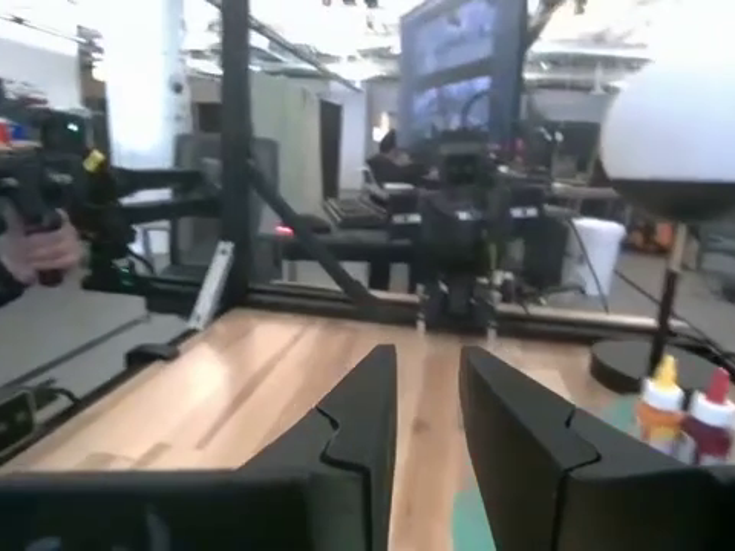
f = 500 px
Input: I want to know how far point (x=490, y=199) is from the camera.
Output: Depth: 23.1 in.
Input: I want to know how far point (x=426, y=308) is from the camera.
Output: Depth: 30.3 in.
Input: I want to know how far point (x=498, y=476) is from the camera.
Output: Depth: 3.2 in.
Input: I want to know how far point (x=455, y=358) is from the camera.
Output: Depth: 26.2 in.
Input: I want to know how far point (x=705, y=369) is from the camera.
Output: Depth: 23.7 in.
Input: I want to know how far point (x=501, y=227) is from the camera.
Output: Depth: 23.0 in.
